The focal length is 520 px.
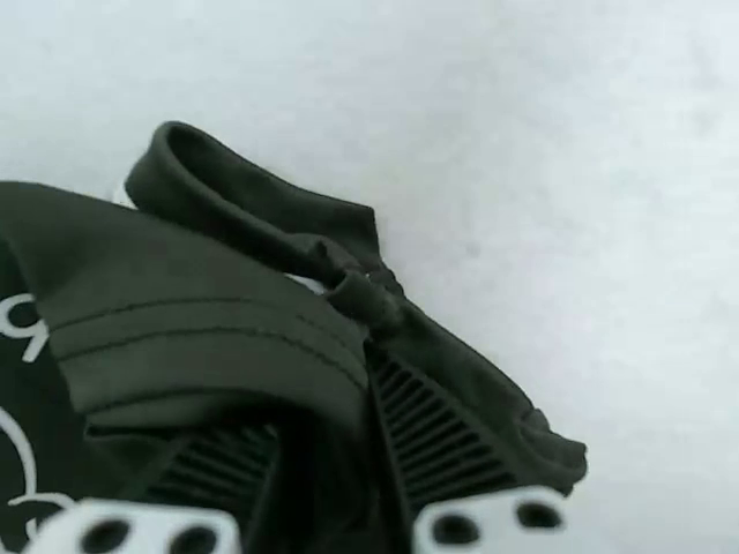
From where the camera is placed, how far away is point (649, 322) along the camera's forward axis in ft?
0.470

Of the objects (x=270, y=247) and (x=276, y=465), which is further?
(x=270, y=247)

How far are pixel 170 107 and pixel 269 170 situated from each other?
2.9cm

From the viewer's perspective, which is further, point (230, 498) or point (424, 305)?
point (424, 305)

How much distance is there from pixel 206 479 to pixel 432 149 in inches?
3.60

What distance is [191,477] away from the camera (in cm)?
8.4

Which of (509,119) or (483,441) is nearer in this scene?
(483,441)

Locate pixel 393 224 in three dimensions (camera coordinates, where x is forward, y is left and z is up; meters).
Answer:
(0.140, -0.006, 0.014)

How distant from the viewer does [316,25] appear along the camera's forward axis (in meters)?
0.125

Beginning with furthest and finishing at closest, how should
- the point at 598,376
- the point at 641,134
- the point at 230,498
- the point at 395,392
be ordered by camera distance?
1. the point at 598,376
2. the point at 641,134
3. the point at 395,392
4. the point at 230,498

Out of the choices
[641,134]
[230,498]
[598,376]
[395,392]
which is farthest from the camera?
[598,376]

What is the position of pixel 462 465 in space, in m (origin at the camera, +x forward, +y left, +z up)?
(0.085, -0.015, -0.031)

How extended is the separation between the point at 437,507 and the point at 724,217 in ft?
0.362

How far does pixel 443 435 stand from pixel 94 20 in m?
0.127

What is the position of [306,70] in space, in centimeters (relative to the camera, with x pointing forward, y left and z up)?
(12.9, 1.6, 5.1)

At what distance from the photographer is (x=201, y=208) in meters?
0.111

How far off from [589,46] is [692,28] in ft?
0.076

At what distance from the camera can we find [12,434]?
14.1cm

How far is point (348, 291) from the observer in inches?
4.72

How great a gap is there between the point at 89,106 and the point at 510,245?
116 millimetres

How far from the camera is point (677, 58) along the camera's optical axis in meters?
0.122

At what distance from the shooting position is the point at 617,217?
0.135 metres

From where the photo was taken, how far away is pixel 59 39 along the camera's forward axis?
0.130 meters
